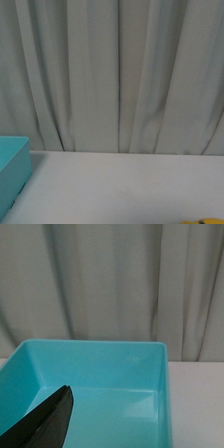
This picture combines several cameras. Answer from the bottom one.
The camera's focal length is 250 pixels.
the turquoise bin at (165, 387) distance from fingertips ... 21.7cm
